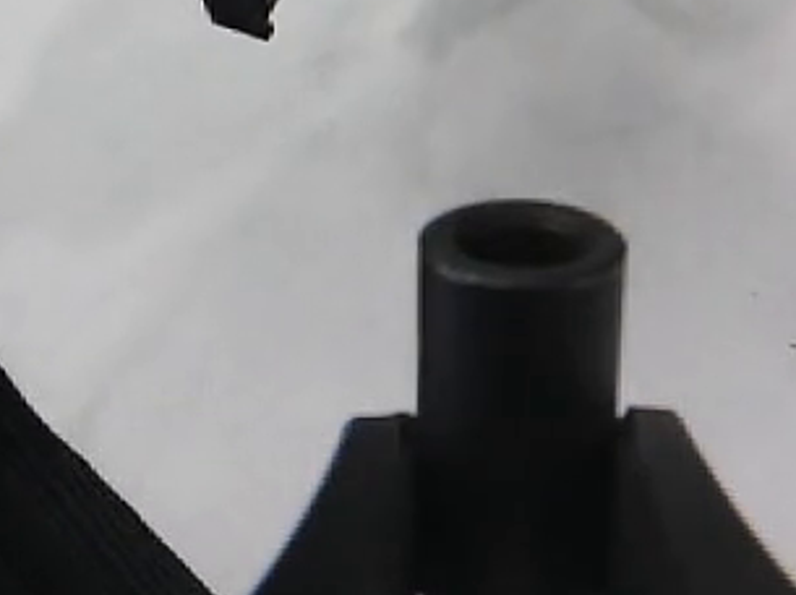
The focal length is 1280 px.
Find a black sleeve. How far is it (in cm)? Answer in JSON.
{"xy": [518, 377], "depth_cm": 10.4}
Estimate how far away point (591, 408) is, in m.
0.107
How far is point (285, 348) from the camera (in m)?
0.427
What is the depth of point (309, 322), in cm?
42.6
